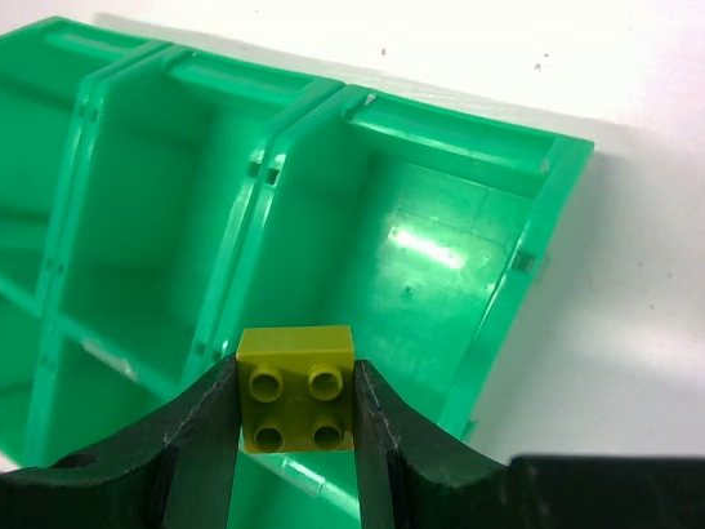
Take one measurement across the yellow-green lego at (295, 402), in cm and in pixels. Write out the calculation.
Physical span ≈ 3.5 cm
Opposite edges: (294, 328), (297, 451)
Span in the image = √((297 - 294)² + (451 - 328)²) = 123 px
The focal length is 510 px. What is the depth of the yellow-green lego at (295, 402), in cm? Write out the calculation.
Depth = focal length · physical span / span in the image = 510 · 3.5 / 123 = 14.5 cm
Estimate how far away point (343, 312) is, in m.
0.30
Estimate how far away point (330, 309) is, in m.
0.30
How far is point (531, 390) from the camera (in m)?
0.26
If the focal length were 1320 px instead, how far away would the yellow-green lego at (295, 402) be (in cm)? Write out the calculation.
Depth = focal length · physical span / span in the image = 1320 · 3.5 / 123 = 37.6 cm
